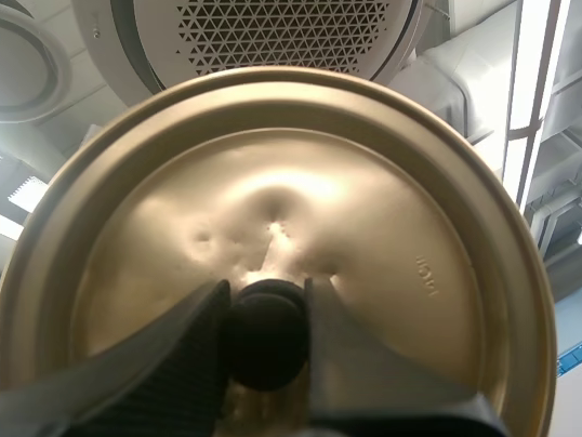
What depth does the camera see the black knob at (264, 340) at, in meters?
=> 0.121 m
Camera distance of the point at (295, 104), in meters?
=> 0.151 m
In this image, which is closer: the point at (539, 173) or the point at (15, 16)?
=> The point at (15, 16)
